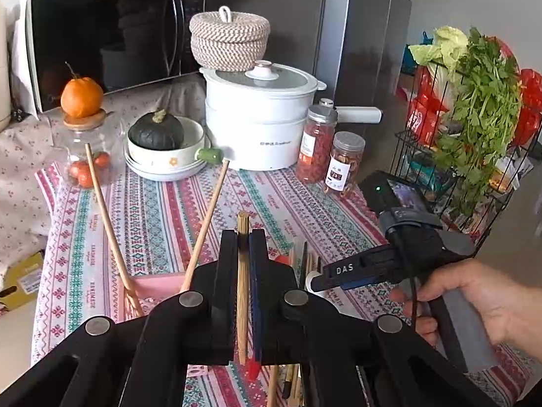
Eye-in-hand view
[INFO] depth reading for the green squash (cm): 54.2
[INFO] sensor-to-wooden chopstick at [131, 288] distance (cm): 25.3
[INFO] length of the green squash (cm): 10.6
